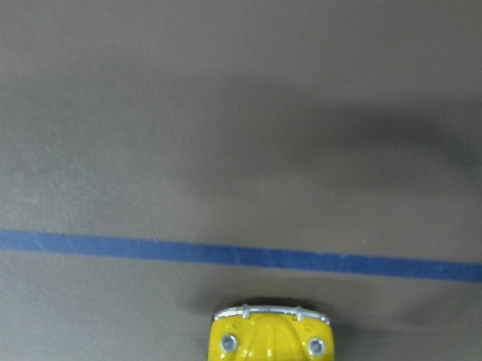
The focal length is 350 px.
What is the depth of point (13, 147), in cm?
10.1
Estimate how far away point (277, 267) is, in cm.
12.7
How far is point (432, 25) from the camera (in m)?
0.08
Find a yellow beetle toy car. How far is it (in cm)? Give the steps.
Location: (269, 337)
Edge pixels: (209, 332), (332, 332)
Size in the image = 332 - 209 = 123 px
Actual size ≈ 4.6 cm
Depth = focal length × actual size / size in the image = 350 × 4.6 / 123 = 13.1 cm
